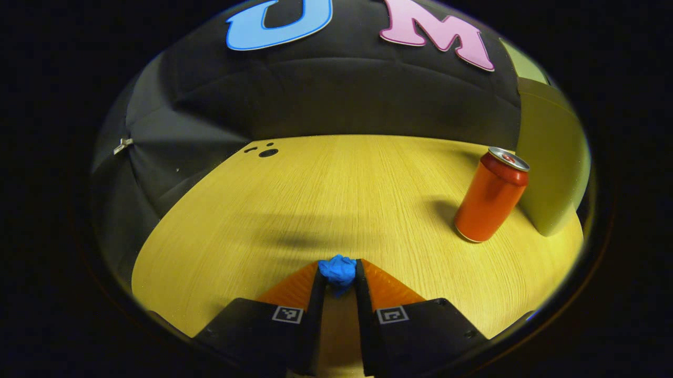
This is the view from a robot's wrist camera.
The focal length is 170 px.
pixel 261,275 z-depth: 14 cm
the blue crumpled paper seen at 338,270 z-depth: 12 cm
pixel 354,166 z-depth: 32 cm
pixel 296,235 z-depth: 19 cm
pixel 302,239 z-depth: 19 cm
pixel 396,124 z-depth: 41 cm
